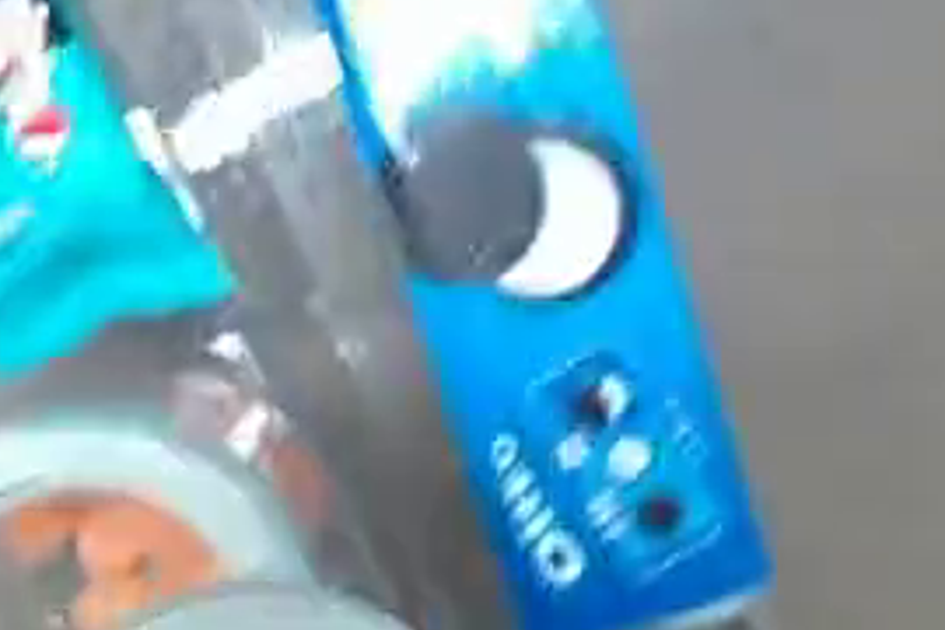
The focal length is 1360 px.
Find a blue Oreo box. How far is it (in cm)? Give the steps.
Position in the image: (495, 124)
Edges: (416, 306), (661, 224)
Size in the image = √((661 − 416)² + (306 − 224)²) = 258 px
Actual size ≈ 5.8 cm
Distance from the camera = focal length × actual size ÷ size in the image = 1360 × 5.8 ÷ 258 = 30.6 cm
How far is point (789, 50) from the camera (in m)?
0.379
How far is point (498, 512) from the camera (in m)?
0.314
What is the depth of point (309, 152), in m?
0.388
